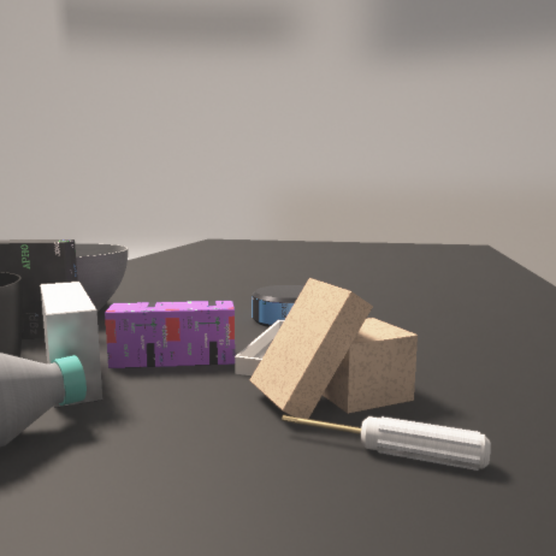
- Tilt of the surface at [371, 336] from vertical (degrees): 88
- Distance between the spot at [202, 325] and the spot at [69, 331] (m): 0.12
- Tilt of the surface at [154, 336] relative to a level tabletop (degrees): 90
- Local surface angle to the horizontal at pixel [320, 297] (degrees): 56
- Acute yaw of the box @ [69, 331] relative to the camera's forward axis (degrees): 27
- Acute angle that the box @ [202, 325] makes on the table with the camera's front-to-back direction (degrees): 82
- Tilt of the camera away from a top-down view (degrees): 80
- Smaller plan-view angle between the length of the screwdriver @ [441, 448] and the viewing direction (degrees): 71
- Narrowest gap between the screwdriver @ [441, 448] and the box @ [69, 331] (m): 0.14
